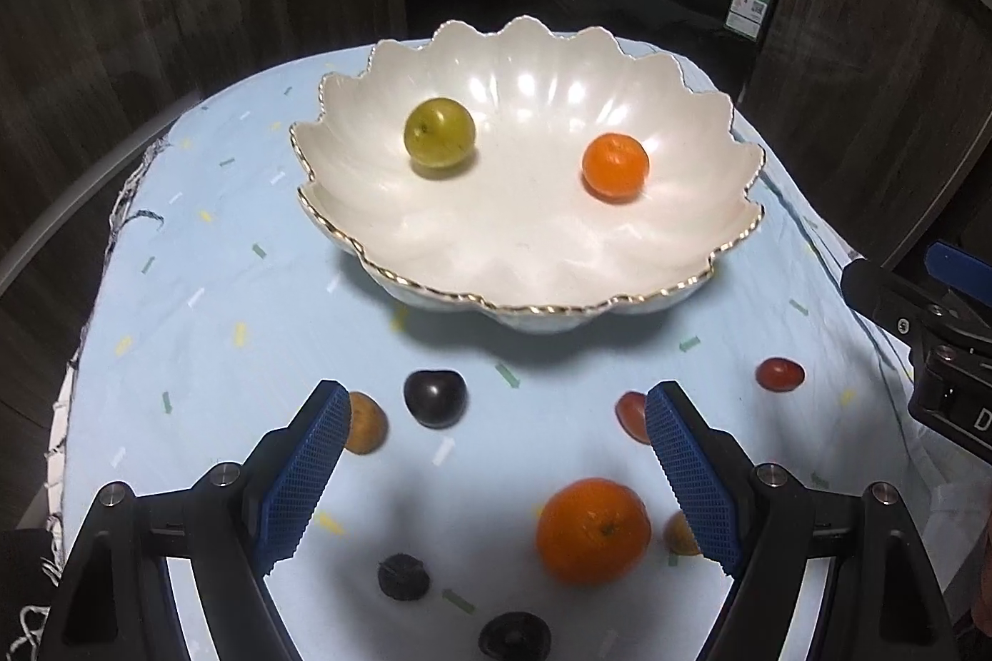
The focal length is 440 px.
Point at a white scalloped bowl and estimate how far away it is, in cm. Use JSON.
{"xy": [431, 240], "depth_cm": 25.6}
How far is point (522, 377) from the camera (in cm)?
21.3
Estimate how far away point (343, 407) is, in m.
0.103
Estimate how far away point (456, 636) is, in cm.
13.3
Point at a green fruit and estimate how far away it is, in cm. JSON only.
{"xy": [438, 134], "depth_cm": 26.0}
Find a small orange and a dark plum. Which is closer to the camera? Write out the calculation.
Small orange: at (615, 167), depth ≈ 26.1 cm
Dark plum: at (435, 397), depth ≈ 18.5 cm
Comparison: 18.5 < 26.1
Closer to the camera: dark plum
